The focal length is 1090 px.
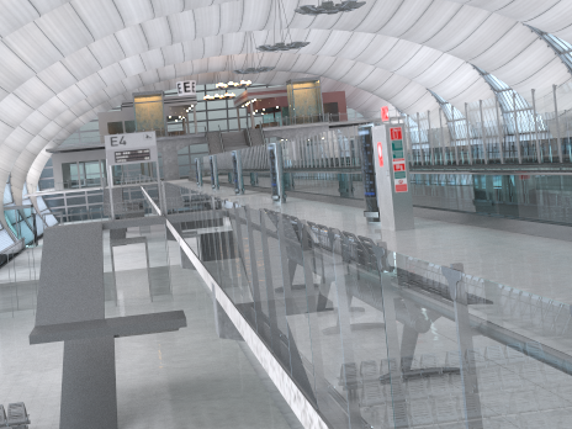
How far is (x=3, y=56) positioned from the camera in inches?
2460

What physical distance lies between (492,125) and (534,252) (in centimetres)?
858

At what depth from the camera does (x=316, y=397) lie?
6.19m

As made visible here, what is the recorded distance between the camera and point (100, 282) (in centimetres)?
2854

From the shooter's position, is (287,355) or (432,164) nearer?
(287,355)

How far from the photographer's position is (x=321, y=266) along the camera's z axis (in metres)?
5.57

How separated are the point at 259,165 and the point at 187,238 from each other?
41124 mm

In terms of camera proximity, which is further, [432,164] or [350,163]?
[350,163]

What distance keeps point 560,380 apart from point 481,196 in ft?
51.3

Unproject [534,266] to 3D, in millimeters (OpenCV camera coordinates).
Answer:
(2668, 557, 11879)

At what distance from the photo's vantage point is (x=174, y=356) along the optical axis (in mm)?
37470

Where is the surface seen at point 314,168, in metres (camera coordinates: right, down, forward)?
(1.08, -1.74, 40.89)

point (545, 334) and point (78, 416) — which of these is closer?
point (545, 334)

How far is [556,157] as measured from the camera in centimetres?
1855

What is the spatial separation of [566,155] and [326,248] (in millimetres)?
13562

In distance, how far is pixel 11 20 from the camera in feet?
156

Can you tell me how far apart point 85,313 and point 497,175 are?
43.7ft

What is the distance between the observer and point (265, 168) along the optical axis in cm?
5806

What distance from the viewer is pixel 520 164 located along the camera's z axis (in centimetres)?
1943

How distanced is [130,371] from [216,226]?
78.6ft

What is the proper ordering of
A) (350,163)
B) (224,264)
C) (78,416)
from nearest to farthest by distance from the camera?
1. (224,264)
2. (78,416)
3. (350,163)

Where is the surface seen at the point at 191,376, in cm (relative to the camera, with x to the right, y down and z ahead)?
(-288, 493, 3371)

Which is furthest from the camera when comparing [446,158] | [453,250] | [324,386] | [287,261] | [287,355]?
[446,158]
